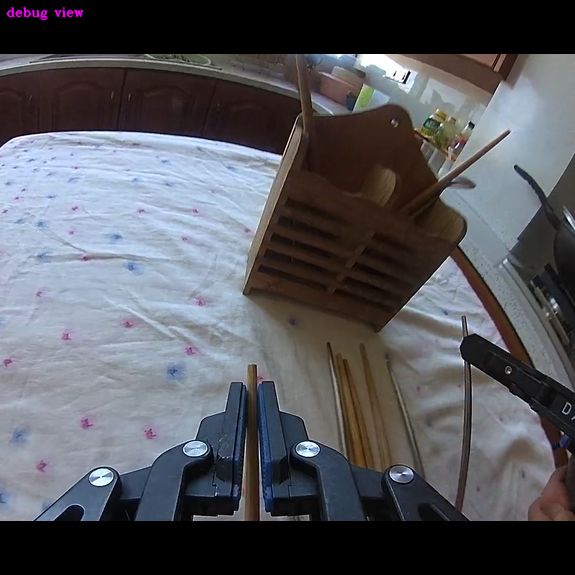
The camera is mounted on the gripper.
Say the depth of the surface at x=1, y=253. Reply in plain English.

Along the camera's viewing axis, the surface at x=1, y=253 is 173 millimetres out.

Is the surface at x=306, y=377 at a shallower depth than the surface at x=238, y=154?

yes

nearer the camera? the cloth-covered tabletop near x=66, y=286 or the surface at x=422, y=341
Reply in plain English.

Of the cloth-covered tabletop near x=66, y=286 and the surface at x=422, y=341, the lower depth value goes to the cloth-covered tabletop near x=66, y=286.

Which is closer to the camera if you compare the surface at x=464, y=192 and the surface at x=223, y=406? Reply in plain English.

Of the surface at x=223, y=406 and the surface at x=464, y=192, the one nearer the lens is the surface at x=223, y=406.

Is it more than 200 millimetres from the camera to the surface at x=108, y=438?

no

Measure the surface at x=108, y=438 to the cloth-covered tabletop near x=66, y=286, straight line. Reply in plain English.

The estimated distance from the cloth-covered tabletop near x=66, y=286 to the surface at x=108, y=438 is 122 millimetres.

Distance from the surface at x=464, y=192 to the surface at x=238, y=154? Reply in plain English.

Measured in 3D, the distance from the surface at x=238, y=154 to the surface at x=464, y=192 is 760 millimetres.

